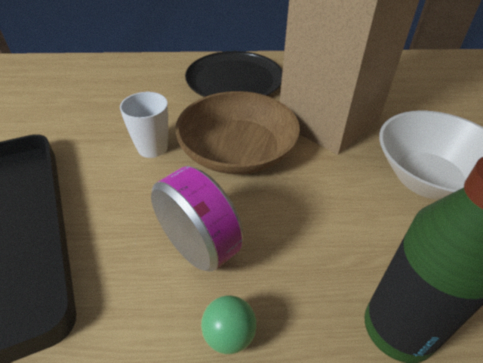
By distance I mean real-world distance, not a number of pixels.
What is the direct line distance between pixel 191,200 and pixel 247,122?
About 22.2 centimetres.
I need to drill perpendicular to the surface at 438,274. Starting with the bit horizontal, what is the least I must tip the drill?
About 0°.
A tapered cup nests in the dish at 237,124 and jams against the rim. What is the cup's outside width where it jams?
About 13.1 centimetres.
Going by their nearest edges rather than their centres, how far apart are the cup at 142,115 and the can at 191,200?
About 8.7 centimetres.
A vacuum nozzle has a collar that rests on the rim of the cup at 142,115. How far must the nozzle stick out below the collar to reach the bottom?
About 5.6 centimetres.
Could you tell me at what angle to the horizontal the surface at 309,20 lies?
About 90°.
